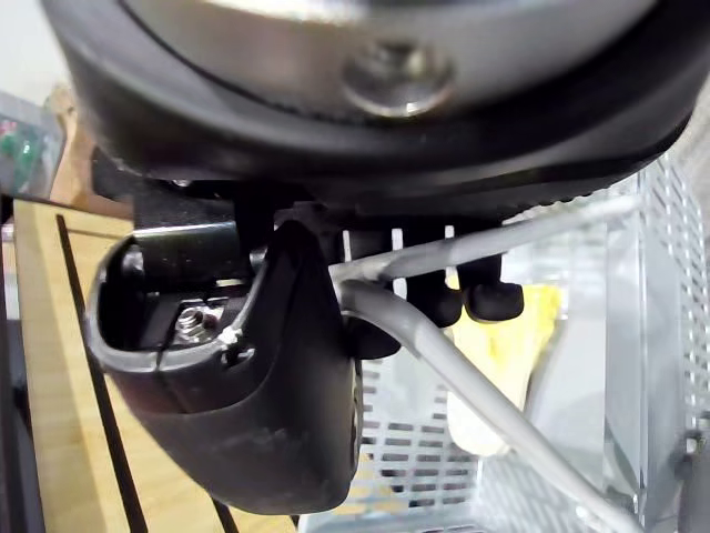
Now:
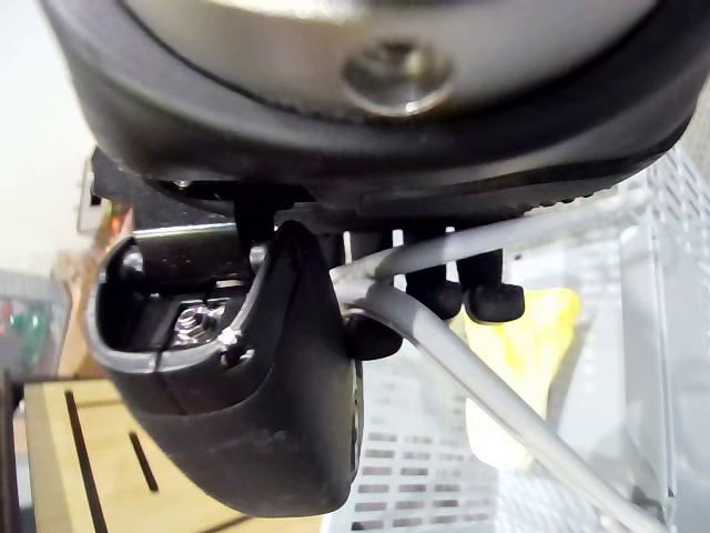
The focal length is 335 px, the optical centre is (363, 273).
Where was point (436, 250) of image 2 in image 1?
moved
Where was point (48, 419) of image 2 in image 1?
[37, 234]
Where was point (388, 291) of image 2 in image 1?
moved
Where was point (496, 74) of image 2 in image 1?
on the gripper
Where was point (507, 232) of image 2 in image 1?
moved
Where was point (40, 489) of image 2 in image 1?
[25, 293]
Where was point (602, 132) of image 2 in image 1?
on the gripper
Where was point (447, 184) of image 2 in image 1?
on the gripper
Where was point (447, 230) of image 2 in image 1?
moved
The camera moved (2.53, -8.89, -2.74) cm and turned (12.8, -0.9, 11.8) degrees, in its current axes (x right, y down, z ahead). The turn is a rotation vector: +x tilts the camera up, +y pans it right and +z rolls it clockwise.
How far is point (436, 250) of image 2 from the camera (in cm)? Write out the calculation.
Match in image 1: it moved, so can't triangulate
Depth by eye ≈ 9.8 cm
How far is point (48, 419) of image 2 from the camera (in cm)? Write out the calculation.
Match in image 1: (37, 234)
Lens distortion: small
Without the rotation = (37, 234) rotated by (-12.8, 0.9, -11.8) degrees = (47, 376)
Shift in y = 376 − 419 = -43 px
Pixels from centre = 376 − 273 = 103 px
Depth = (focal length × move down − pixels from centre × move ahead) / shift = (335 × (-8.89) − 103 × (-2.74)) / (-43) = (-2978.15 − (-282.22)) / (-43) = -2695.93 / (-43) = 62.7 cm
